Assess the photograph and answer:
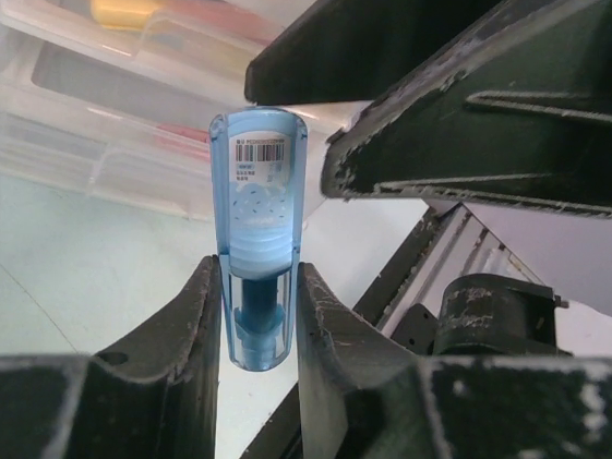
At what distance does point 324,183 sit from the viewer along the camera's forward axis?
104 millimetres

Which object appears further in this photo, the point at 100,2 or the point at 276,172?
the point at 100,2

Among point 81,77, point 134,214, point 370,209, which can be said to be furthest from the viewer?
point 370,209

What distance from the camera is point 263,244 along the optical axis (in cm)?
13.4

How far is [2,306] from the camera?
0.933 ft

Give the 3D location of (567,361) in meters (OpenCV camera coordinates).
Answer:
(0.020, 0.010, 0.037)

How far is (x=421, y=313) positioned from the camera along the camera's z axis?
0.47m

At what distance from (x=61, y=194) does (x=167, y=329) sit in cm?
31.2

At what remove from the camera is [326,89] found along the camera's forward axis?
0.15m

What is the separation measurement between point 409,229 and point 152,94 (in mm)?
345

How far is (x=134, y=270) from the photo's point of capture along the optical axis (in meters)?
0.35

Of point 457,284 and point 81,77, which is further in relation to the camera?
point 457,284

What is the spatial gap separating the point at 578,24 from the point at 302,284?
86mm

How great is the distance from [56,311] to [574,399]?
1.075 ft

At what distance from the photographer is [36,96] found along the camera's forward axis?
29.6 centimetres

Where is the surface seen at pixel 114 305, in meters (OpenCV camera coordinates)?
(-0.136, 0.054, 0.324)

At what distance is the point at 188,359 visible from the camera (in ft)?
0.25

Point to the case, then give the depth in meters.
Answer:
(258, 195), 0.130 meters
